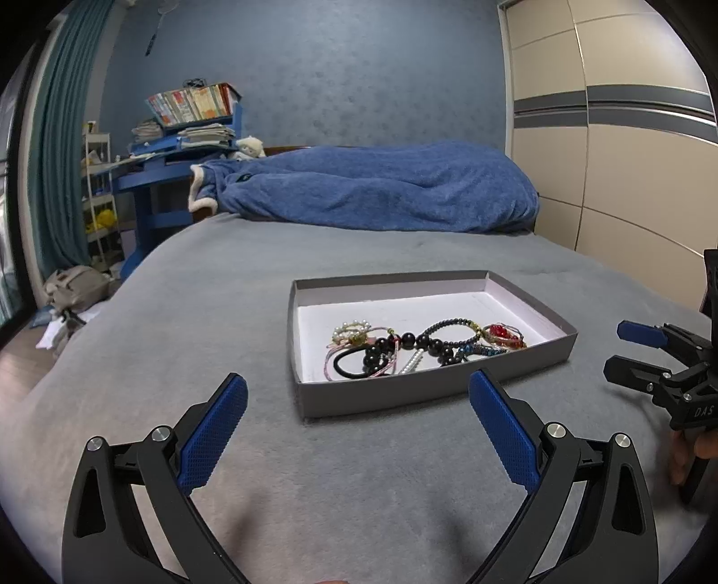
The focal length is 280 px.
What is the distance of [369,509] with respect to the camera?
0.122 meters

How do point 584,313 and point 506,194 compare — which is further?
point 506,194

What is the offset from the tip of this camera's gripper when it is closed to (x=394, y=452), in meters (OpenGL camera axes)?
(0.023, -0.068, -0.031)

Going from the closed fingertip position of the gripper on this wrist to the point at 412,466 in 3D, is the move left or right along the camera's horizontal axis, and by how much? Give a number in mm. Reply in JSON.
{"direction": "right", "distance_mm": 34}

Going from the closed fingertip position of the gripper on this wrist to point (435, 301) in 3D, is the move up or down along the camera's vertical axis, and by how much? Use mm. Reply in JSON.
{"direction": "up", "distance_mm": 28}

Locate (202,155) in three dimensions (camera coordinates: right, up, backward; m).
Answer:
(-0.766, 0.692, -1.064)

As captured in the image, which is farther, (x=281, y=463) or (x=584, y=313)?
(x=584, y=313)

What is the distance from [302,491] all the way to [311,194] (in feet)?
3.124

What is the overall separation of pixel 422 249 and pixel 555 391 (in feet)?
1.568

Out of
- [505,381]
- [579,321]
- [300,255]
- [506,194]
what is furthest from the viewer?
[506,194]

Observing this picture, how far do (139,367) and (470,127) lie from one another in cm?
217.4

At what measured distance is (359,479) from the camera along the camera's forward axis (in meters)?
0.142

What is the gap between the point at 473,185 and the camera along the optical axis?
958mm

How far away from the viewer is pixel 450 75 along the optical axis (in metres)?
1.411

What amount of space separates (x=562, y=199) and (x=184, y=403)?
6.310 feet

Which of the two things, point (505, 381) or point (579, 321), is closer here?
point (505, 381)

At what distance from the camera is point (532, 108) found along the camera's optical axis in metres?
1.346

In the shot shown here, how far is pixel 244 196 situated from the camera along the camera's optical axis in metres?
0.874

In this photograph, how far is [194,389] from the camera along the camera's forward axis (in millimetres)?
197

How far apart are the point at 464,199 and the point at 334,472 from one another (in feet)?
3.376

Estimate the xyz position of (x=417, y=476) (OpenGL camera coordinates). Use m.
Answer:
(0.036, -0.112, -0.143)

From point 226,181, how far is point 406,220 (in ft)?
2.281

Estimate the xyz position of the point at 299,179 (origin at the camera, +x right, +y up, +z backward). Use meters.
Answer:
(-0.224, 0.441, -0.953)

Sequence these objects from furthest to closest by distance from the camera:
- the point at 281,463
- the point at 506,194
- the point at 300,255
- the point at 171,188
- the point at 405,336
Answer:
1. the point at 171,188
2. the point at 506,194
3. the point at 300,255
4. the point at 405,336
5. the point at 281,463

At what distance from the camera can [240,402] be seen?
4.00 inches

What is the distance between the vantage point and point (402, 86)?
143.4cm

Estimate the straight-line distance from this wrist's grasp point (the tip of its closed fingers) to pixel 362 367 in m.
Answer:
0.117
